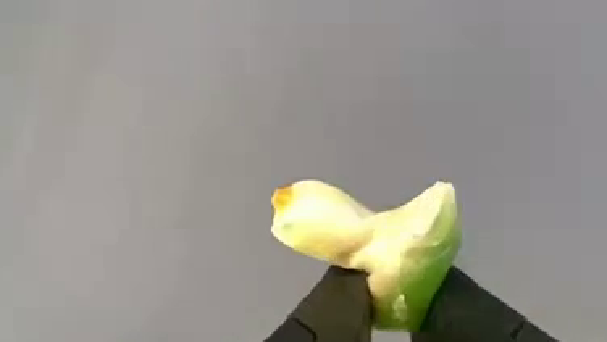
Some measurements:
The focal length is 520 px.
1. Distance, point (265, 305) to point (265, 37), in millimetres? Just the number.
78
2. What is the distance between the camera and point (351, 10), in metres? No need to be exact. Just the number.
0.13
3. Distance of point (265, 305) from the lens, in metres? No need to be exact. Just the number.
0.16
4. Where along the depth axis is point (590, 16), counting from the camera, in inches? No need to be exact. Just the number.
5
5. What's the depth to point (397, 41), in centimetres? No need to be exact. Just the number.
13
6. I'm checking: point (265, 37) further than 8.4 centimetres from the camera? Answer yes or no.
Yes.
